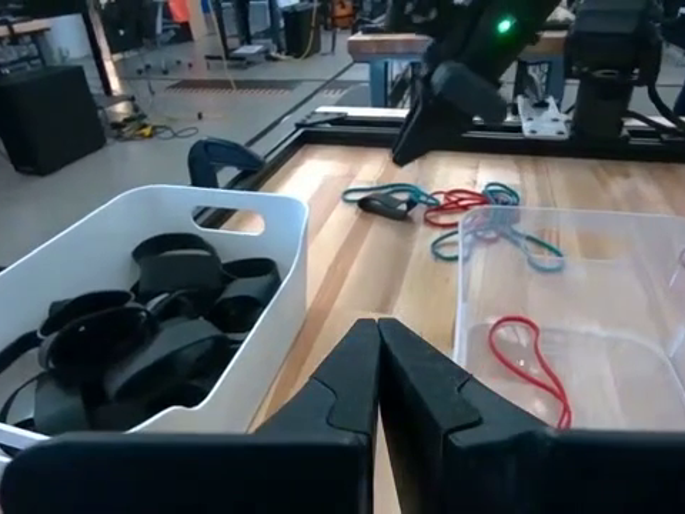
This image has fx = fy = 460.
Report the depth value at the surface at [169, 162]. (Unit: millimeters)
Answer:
3104mm
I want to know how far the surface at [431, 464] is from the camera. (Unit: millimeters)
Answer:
65mm
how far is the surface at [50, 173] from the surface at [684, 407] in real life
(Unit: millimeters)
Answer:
3544mm
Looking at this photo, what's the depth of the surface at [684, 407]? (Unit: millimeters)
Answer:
244mm
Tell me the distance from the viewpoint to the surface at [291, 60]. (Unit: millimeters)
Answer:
5608mm
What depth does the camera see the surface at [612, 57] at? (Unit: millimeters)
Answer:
481mm
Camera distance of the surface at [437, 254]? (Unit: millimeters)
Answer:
379mm
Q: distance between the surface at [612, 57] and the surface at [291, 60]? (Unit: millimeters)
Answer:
5638mm
